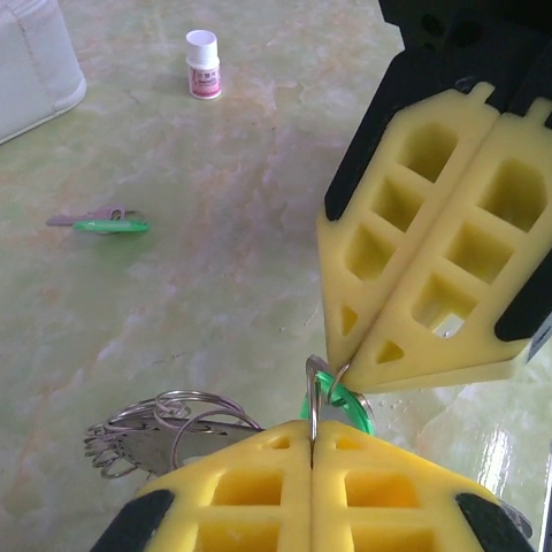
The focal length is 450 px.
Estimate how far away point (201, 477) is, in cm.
6.8
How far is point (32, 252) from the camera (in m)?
0.30
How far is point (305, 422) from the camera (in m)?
0.09
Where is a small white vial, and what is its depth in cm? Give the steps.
Position in the image: (204, 60)
Edges: (189, 65), (219, 63)
Size in pixels = √((219 - 189)² + (65 - 63)²) = 30 px
True size ≈ 2.6 cm
Distance from the camera = focal length · true size / size in pixels = 450 · 2.6 / 30 = 39.0 cm
